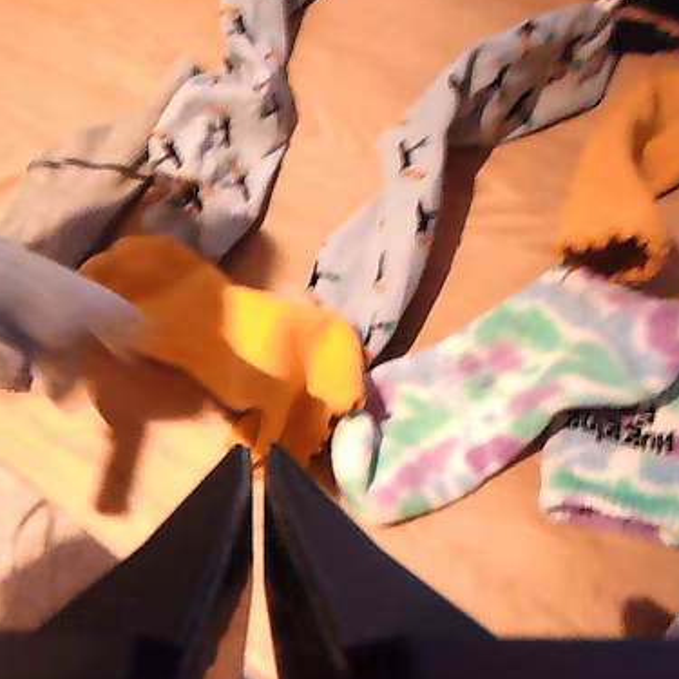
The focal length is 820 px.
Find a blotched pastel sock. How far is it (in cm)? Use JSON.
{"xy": [571, 343], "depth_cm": 40.9}
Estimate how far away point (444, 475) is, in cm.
40.7
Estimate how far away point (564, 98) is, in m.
0.48
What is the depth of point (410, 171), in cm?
44.2
